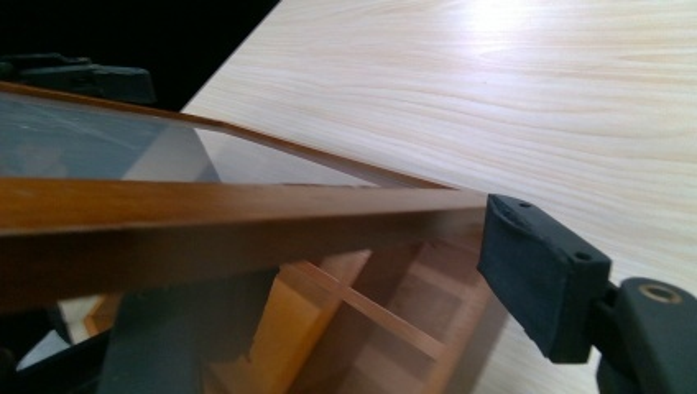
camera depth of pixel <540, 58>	0.28 metres.
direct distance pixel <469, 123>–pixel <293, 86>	0.24 metres.
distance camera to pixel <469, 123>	0.28 metres.
